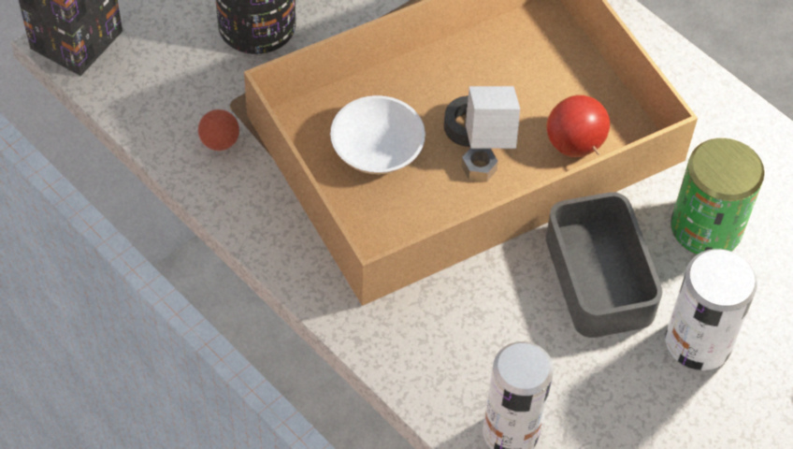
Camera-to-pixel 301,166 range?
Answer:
About 1.65 meters.
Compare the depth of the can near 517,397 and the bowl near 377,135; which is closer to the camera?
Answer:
The can is the nearer one.
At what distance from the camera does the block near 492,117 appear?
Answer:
The camera is 1.69 meters from the block near 492,117.
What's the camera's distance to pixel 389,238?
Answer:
Depth: 1.69 meters.
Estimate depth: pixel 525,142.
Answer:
It's roughly 1.76 meters from the lens.
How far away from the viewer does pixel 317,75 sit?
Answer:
About 1.77 meters from the camera.
